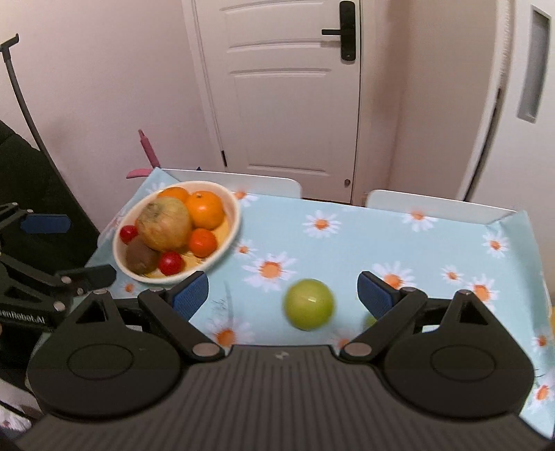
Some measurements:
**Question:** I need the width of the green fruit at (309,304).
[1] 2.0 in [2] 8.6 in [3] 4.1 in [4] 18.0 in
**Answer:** 1

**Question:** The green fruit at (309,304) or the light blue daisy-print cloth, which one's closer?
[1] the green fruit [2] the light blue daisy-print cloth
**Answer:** 1

